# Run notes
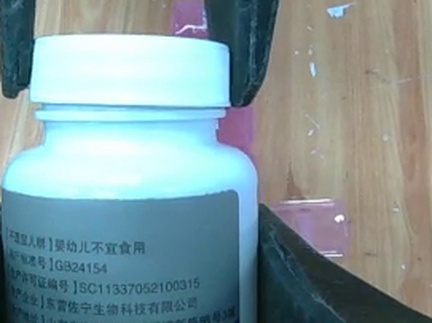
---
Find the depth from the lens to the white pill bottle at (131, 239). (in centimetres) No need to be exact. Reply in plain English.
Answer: The depth is 10 centimetres.
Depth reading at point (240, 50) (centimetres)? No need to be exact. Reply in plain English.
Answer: Point (240, 50) sits about 12 centimetres away.
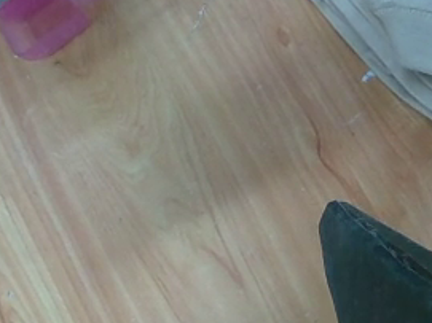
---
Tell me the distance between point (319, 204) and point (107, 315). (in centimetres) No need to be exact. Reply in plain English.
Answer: Around 12 centimetres, point to point.
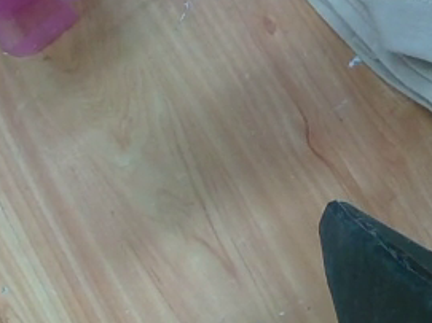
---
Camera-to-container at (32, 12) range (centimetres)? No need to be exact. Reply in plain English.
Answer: 32 centimetres or so.
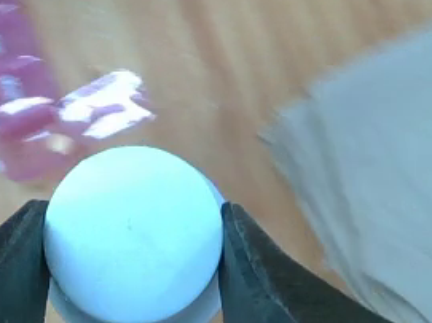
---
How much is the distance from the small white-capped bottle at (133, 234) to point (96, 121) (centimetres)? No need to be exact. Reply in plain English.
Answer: Roughly 21 centimetres in a straight line.
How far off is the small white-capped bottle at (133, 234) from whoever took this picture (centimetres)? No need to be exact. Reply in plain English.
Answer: Its depth is about 13 centimetres.
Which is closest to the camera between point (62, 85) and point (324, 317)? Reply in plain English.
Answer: Point (324, 317) is closer to the camera.
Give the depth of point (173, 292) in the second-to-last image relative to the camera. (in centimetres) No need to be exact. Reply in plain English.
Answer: Roughly 30 centimetres from the viewpoint.
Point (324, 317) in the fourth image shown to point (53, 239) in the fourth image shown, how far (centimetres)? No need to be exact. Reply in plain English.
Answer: About 7 centimetres apart.
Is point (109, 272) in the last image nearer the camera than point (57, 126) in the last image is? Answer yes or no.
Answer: yes
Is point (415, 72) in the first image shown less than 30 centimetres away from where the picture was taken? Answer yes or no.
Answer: no
